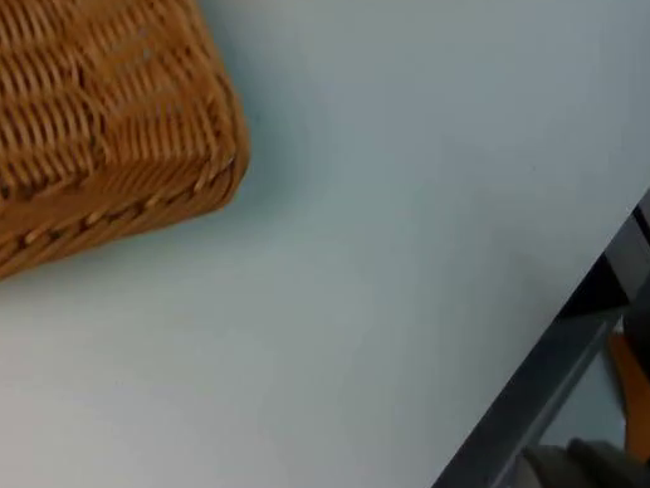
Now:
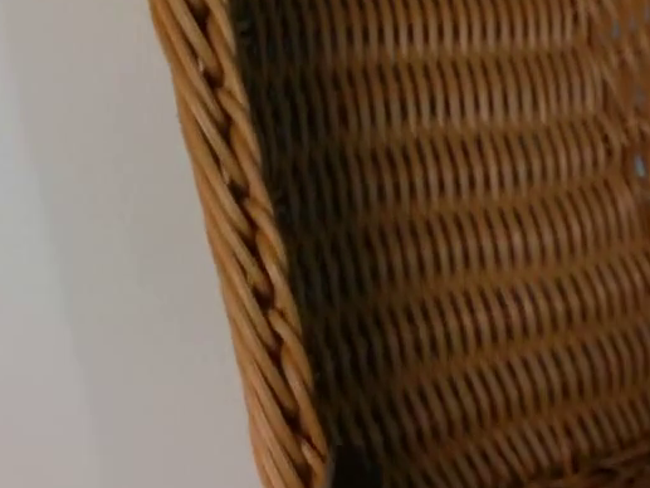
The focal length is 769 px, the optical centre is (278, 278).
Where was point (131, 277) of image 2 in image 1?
out of view
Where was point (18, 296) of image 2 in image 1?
out of view
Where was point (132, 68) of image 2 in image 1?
out of view
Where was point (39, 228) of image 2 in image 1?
out of view
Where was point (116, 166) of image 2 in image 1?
out of view
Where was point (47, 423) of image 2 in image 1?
out of view
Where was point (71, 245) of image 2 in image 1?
out of view
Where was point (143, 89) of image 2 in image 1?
out of view
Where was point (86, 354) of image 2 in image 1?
out of view
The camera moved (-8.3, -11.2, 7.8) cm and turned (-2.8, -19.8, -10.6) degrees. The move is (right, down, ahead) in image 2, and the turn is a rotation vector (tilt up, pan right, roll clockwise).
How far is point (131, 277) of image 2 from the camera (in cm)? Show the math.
Same point in image 1: out of view, so can't triangulate
Depth ≈ 21.7 cm
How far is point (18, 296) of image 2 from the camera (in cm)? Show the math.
Same point in image 1: out of view, so can't triangulate
Depth ≈ 20.8 cm
